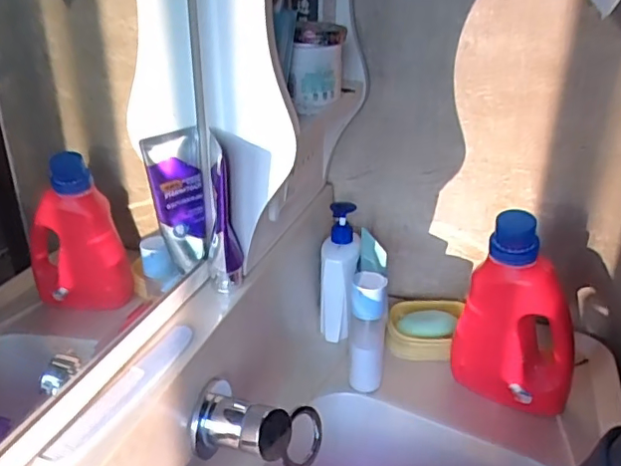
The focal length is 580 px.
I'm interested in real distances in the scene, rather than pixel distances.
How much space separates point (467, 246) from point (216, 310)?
397 millimetres

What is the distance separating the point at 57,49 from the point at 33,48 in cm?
4.2

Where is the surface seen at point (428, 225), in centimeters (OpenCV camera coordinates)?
(16.6, -1.1, 81.2)

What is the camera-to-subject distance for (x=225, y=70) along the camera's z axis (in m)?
0.518

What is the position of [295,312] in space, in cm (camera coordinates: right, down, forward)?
(-2.0, 10.4, 76.1)

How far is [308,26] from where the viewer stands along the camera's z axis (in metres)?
0.585

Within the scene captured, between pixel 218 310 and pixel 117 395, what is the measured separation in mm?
141

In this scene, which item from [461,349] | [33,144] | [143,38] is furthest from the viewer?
[33,144]

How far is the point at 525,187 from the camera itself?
2.420ft

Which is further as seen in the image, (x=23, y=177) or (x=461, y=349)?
(x=23, y=177)

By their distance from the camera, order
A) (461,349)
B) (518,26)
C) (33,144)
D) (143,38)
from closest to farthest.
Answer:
(143,38), (518,26), (461,349), (33,144)

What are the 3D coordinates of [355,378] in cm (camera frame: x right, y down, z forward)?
(5.8, 18.5, 73.2)

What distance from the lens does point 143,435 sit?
1.437 ft

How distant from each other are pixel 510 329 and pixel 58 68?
0.714 metres

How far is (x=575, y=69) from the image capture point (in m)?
0.643

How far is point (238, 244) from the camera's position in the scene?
1.862ft

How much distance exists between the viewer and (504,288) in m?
0.642

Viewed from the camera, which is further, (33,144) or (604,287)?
(33,144)

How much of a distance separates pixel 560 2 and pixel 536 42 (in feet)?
0.158

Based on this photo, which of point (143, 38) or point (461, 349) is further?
point (461, 349)

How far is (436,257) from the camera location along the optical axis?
82.6cm

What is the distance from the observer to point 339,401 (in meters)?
0.729

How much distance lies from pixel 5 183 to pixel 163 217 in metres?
0.578
